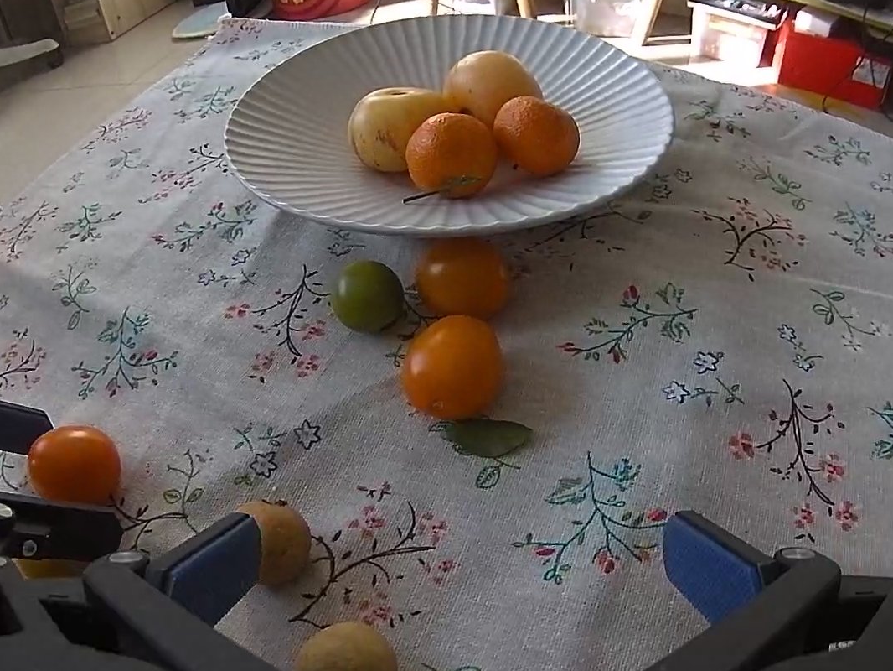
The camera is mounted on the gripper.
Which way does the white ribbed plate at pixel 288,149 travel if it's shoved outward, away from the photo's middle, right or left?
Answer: left
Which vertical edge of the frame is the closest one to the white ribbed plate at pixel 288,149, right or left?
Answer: left
